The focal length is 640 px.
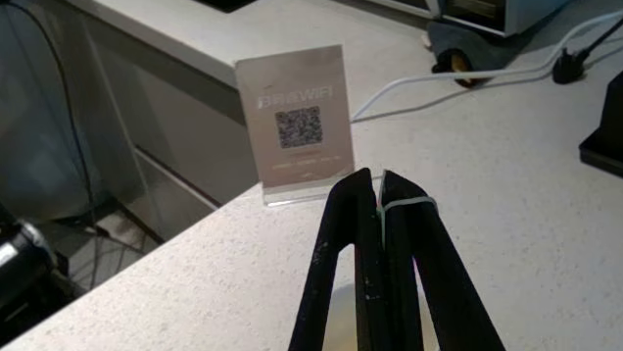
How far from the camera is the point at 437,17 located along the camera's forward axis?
84.3 centimetres

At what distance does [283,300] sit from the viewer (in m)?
0.538

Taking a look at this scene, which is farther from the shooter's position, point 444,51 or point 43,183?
point 43,183

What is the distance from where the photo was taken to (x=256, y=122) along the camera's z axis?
60.3 cm

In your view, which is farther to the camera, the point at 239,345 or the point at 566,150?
the point at 566,150

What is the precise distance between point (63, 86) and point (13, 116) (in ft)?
0.474

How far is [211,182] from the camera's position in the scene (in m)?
1.252

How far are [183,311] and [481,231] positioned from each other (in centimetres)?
27.5

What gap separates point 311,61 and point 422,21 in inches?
14.95

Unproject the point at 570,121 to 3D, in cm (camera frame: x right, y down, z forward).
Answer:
(27.9, -5.8, 69.0)

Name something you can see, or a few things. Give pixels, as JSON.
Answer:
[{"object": "cup", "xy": [344, 345]}]

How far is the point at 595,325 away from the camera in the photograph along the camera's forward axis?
1.600 feet

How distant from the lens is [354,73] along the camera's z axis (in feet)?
2.685

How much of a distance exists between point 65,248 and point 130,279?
1.000m

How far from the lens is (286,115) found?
60.1 cm

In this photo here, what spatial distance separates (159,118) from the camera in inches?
50.18

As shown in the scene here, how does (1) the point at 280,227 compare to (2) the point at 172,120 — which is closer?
(1) the point at 280,227

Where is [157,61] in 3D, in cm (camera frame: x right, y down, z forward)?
(-26.6, -19.6, 112.5)
